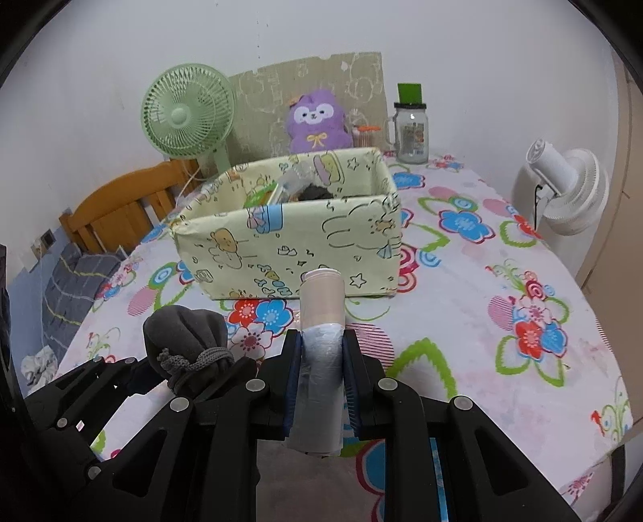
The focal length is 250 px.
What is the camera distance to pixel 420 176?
419 mm

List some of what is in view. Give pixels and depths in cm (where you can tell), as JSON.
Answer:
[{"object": "cartoon-print fabric storage box", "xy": [289, 245], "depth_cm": 18.5}, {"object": "white fan", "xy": [571, 189]}, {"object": "slippery plastic-bag roll", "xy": [322, 345], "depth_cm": 11.1}, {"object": "round table", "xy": [462, 361], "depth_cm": 15.7}]

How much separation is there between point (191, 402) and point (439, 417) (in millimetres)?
81

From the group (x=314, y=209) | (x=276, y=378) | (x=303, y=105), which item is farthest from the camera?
(x=303, y=105)

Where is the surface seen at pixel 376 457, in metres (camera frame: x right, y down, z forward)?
(0.036, 0.114, 0.121)

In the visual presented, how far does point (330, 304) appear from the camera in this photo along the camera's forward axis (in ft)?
0.400

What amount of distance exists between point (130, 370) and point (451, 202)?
42.1 cm

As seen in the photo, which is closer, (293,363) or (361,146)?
(293,363)

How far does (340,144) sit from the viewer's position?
0.482m

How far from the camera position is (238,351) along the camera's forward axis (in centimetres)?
20.0

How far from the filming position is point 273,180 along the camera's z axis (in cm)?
29.9

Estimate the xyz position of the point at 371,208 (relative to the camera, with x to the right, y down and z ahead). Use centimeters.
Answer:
(3.4, -4.4, 15.8)

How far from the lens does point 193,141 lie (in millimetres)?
396

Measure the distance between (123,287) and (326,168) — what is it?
0.364m

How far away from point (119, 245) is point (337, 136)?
99.2 cm

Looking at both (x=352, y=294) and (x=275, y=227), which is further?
(x=352, y=294)

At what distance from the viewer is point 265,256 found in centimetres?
19.6

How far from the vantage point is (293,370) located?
0.088 meters
